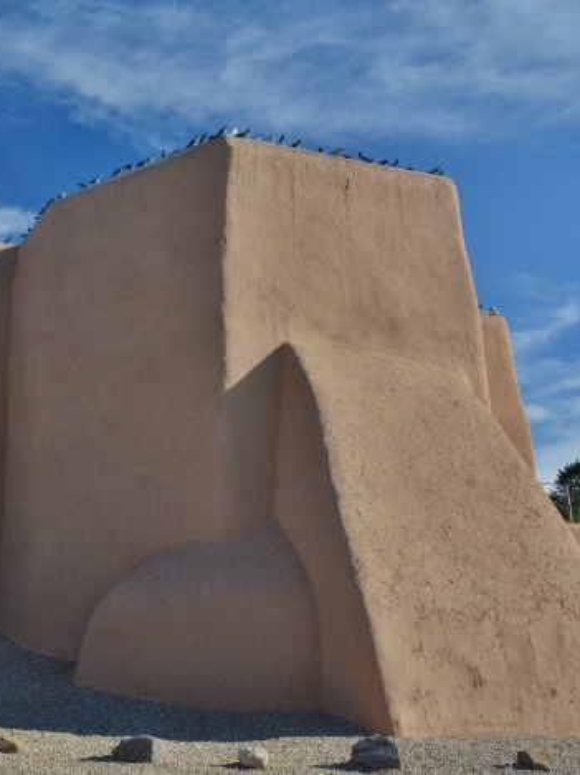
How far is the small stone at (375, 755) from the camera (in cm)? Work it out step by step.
Edges: (350, 753), (400, 753)
True span ≈ 38.2 cm
Span in pixels = 400 − 350 = 50 px
Focal length ≈ 1030 px
Depth = focal length × true span / span in pixels = 1030 × 38.2 / 50 = 786.9 cm
